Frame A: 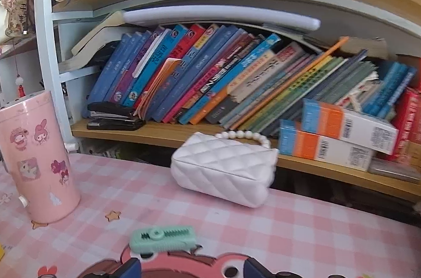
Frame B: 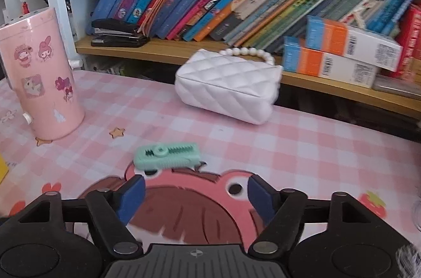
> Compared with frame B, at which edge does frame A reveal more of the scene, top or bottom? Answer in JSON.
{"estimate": "top"}
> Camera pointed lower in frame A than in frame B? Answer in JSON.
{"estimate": "no"}
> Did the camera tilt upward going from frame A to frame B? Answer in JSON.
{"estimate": "no"}
